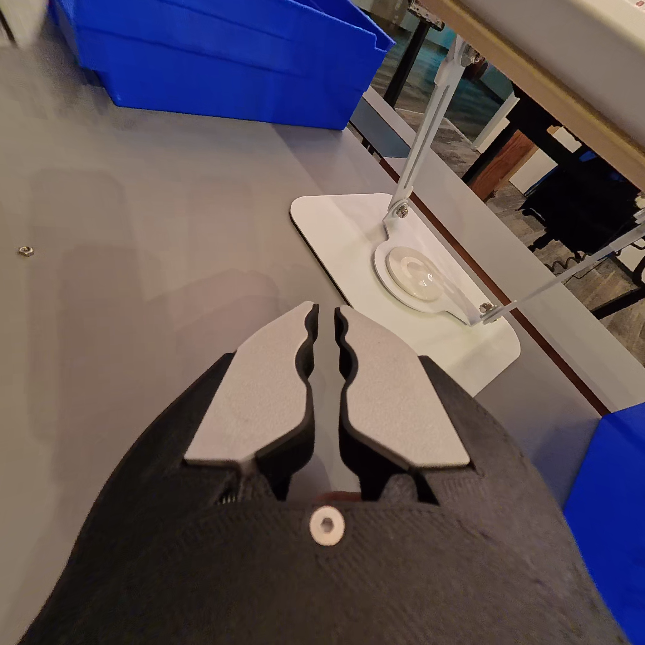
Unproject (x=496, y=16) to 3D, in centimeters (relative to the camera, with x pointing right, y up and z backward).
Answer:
(8.3, 14.6, -13.7)

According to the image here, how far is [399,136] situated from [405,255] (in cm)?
31.4

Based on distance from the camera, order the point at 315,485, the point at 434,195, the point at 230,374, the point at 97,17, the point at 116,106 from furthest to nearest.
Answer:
the point at 434,195, the point at 116,106, the point at 97,17, the point at 315,485, the point at 230,374

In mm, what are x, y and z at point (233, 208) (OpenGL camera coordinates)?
(-72, 92, -236)

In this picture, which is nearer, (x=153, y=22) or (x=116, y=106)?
(x=153, y=22)

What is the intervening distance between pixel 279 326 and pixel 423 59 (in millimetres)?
6297

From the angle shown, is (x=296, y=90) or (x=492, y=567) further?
(x=296, y=90)

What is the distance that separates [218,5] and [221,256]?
0.190m

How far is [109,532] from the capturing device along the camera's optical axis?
53 mm

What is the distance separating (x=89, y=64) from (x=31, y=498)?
283 mm

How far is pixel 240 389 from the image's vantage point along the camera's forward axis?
0.082 m

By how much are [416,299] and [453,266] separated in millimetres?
95

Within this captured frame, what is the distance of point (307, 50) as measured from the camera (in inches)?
10.94

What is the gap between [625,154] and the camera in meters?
0.120

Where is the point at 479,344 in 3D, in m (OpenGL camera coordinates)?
(0.142, -0.020, -0.258)

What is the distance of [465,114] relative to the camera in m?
4.037

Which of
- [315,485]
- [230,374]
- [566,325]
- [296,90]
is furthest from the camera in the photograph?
[566,325]

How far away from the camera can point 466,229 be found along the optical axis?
0.383 meters

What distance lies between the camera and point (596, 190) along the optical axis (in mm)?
1282

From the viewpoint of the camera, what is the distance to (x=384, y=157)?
1.324 feet

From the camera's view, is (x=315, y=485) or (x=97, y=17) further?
(x=97, y=17)

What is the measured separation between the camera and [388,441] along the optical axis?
6.8cm

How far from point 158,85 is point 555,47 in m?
0.280
